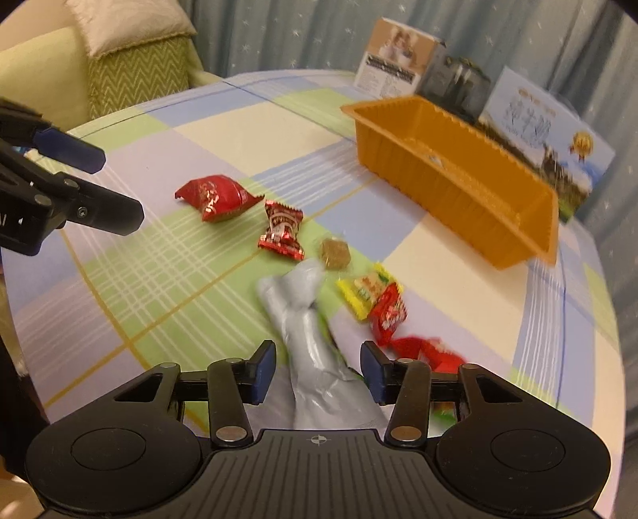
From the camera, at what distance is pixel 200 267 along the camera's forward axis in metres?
0.20

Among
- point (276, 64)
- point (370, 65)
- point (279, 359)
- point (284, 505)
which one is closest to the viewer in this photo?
point (284, 505)

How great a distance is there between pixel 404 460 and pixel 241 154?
1.036 ft

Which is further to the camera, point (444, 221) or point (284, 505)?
point (444, 221)

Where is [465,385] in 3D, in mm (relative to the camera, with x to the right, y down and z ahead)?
(42, 31, 74)

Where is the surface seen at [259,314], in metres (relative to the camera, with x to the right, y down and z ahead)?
(-0.038, 0.024, 0.188)

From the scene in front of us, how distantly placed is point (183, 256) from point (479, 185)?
1.355 ft

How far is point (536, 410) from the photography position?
5.5 centimetres

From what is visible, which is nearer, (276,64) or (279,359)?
(279,359)

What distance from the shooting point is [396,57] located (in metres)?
0.47

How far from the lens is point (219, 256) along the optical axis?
20.7cm

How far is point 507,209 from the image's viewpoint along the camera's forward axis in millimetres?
374

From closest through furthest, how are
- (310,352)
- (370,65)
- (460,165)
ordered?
(310,352) → (460,165) → (370,65)

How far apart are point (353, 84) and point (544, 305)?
22.65 inches

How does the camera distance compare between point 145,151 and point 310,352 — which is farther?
point 145,151

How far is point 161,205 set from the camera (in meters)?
0.22

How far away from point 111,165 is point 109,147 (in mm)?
44

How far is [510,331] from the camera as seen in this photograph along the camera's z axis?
0.23 meters

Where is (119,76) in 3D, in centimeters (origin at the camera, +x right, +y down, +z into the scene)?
(-68.0, -67.8, 66.6)

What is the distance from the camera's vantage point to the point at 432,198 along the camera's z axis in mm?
293

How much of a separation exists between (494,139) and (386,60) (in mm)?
274

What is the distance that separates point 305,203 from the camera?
26.8 cm

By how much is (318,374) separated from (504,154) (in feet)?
1.35
